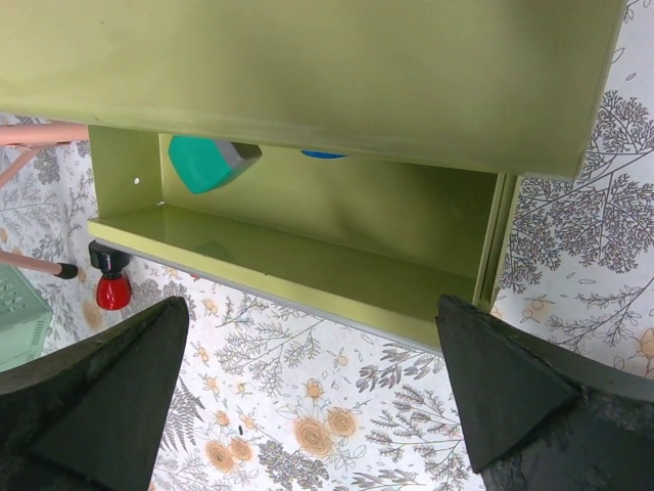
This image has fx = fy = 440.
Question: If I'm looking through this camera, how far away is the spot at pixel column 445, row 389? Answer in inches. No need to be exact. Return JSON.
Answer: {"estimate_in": 13}

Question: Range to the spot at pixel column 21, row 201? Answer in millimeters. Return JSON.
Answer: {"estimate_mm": 559}

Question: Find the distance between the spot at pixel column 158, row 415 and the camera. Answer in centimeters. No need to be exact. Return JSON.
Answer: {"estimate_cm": 12}

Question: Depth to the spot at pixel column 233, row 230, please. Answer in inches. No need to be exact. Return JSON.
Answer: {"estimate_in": 11}

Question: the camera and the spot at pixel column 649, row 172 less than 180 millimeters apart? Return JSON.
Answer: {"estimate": false}

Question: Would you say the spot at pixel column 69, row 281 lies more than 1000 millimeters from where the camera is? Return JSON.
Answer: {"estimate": false}

